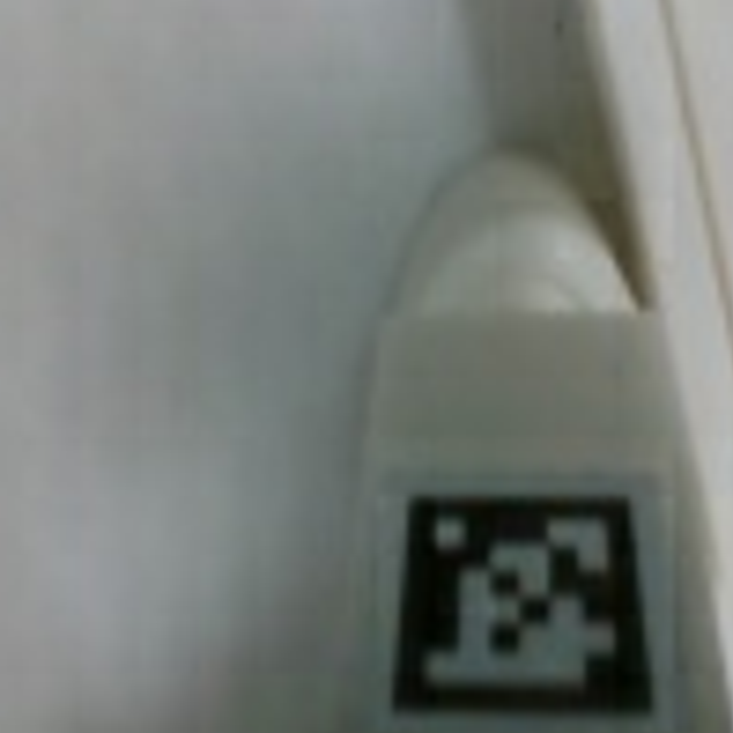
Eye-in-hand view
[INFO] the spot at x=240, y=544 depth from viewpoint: 0.167 metres
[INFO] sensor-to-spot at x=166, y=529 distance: 0.167 metres
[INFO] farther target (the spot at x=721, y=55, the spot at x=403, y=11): the spot at x=403, y=11
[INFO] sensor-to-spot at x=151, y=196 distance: 0.161 metres
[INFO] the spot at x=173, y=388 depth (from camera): 0.165 metres
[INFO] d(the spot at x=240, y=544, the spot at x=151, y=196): 0.030 metres
